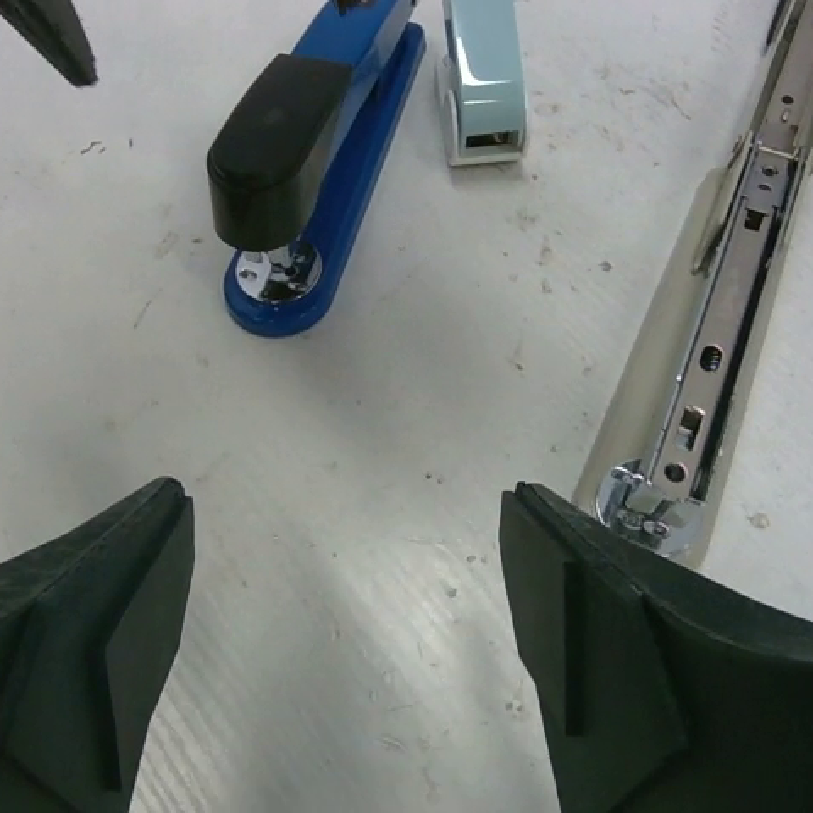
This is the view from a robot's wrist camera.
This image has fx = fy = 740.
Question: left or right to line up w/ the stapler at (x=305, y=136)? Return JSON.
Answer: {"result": "left"}

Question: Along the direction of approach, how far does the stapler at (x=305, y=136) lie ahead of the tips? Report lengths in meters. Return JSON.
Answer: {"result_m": 0.106}

